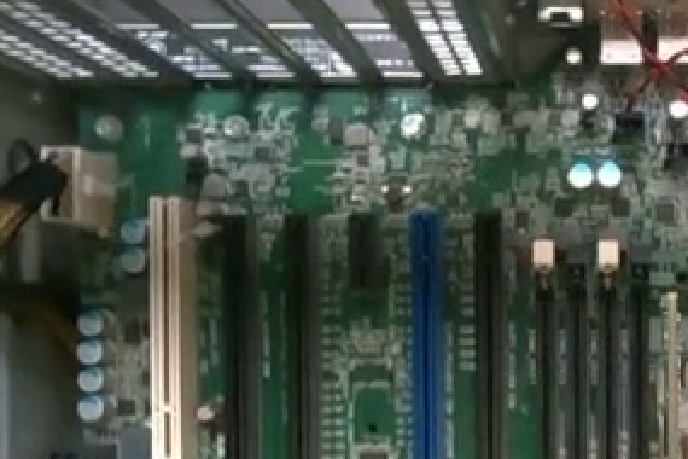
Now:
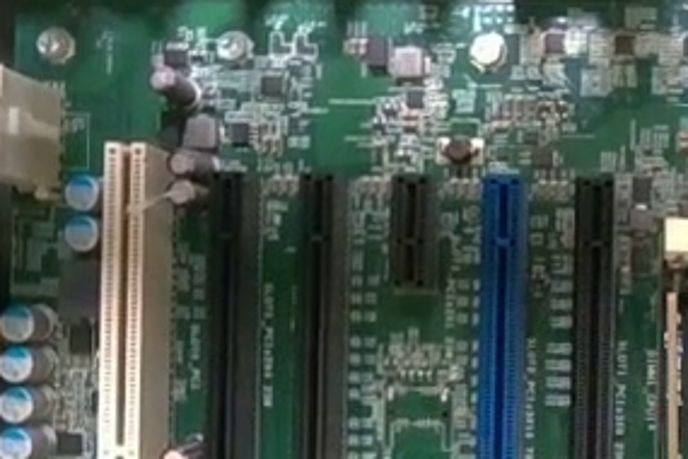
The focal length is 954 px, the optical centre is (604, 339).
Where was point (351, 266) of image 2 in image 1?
[321, 277]
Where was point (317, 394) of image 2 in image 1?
[301, 367]
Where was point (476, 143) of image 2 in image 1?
[406, 189]
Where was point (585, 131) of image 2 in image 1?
[481, 179]
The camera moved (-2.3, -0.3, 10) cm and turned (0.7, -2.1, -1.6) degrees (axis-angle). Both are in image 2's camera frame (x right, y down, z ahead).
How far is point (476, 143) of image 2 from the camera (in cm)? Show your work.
In image 1: (406, 189)
Lens distortion: small
Corrected for the turn = (406, 189) rotated by (-0.7, 2.1, 1.6) degrees = (447, 197)
Parallax in y = 197 - 143 = 54 px
Pixels from centre = 197 - 339 = -142 px
Depth = (focal length · move down - pixels from centre · move ahead) / parallax = (954 · (-0.3) - (-142) · 10) / 54 = (-286.2 - (-1420)) / 54 = 1133.8 / 54 = 21.0 cm
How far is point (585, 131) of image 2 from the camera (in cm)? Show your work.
In image 1: (481, 179)
Lens distortion: small
Corrected for the turn = (481, 179) rotated by (-0.7, 2.1, 1.6) degrees = (521, 189)
Parallax in x = 521 - 585 = -64 px
Pixels from centre = 521 - 604 = -83 px
Depth = (focal length · move right - pixels from centre · move ahead) / parallax = (954 · (-2.3) - (-83) · 10) / (-64) = (-2194.2 - (-830)) / (-64) = -1364.2 / (-64) = 21.3 cm
